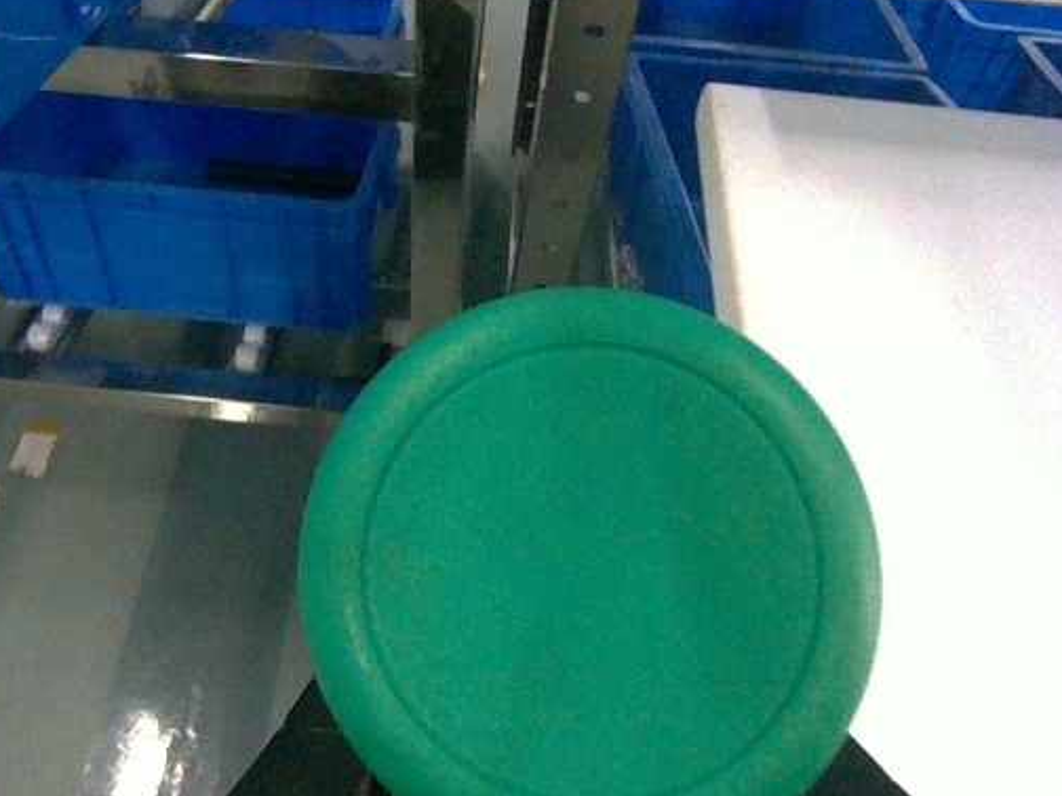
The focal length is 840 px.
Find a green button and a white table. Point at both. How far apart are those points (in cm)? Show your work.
Green button: at (588, 575), depth ≈ 6.5 cm
White table: at (951, 443), depth ≈ 33.1 cm
Difference across the image ≈ 18.5 cm
Depth difference = 33.1 - 6.5 = 26.6 cm
Distance = √(difference across the image² + depth difference²) = √(18.5² + 26.6²) = 32.4 cm
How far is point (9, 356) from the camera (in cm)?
86.9
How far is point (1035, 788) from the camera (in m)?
0.258
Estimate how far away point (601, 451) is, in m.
0.066
